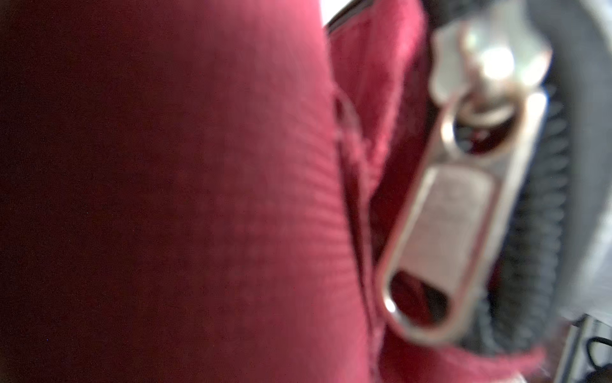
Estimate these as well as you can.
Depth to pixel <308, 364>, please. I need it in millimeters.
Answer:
52 millimeters.
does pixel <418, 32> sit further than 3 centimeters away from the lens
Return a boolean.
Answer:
true
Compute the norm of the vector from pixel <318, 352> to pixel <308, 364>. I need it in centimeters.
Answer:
That's roughly 0.4 centimeters.
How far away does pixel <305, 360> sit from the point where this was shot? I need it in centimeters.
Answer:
About 5.2 centimeters.
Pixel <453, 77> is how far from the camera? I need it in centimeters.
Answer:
5.1 centimeters or so.
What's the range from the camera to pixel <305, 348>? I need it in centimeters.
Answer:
The depth is 5.2 centimeters.
